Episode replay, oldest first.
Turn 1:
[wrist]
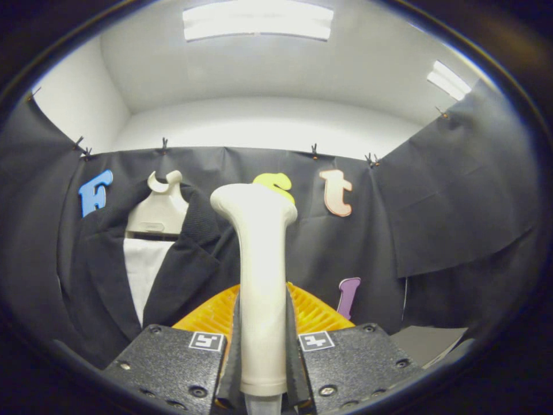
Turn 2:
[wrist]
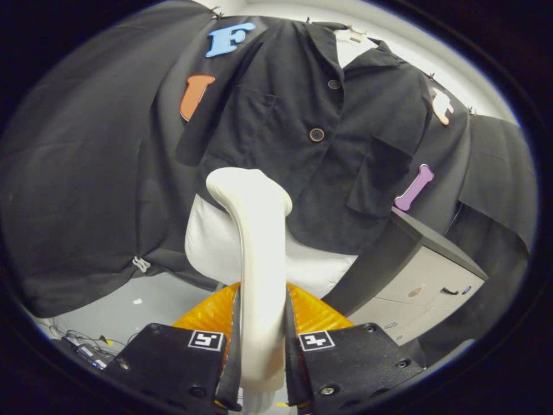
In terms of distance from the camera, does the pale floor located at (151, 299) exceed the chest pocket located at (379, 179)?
Yes

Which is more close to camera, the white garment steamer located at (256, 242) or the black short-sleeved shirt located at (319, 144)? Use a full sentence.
Of the black short-sleeved shirt located at (319, 144) and the white garment steamer located at (256, 242), the one nearer the lens is the white garment steamer.

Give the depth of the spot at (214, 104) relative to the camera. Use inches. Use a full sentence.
Measured from the camera, the spot at (214, 104) is 11 in away.

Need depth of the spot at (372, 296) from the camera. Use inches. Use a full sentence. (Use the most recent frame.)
Looking through the camera, the spot at (372, 296) is about 11 in away.

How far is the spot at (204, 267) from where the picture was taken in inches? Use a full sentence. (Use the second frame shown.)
The estimated depth of the spot at (204, 267) from the camera is 13 in.

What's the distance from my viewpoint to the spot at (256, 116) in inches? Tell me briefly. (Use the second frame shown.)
The depth of the spot at (256, 116) is 11 in.

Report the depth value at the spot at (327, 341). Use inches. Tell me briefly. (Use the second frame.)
The spot at (327, 341) sits 2 in from the camera.

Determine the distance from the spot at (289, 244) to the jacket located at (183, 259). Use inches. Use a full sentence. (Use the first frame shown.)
The estimated distance from the jacket located at (183, 259) to the spot at (289, 244) is 23 in.

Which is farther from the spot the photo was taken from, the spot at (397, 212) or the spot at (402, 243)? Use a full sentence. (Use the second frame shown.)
Of the spot at (397, 212) and the spot at (402, 243), the one farther from the camera is the spot at (397, 212).

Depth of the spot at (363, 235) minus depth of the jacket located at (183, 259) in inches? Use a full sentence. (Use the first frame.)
Subtracting the depth of the jacket located at (183, 259) from that of the spot at (363, 235) gives 26 in.

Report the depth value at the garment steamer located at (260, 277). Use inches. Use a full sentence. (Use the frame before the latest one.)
The depth of the garment steamer located at (260, 277) is 5 in.

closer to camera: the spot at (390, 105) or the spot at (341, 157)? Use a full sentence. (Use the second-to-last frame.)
Of the two, the spot at (390, 105) and the spot at (341, 157), the one nearest the camera is the spot at (341, 157).

